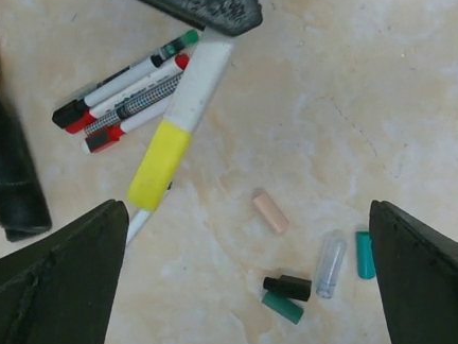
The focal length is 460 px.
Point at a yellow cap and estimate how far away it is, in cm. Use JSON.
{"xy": [154, 177], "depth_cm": 15.2}
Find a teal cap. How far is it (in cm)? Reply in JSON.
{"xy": [363, 273], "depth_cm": 30.6}
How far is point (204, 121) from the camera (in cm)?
34.3
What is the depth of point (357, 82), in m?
0.303
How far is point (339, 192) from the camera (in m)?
0.314
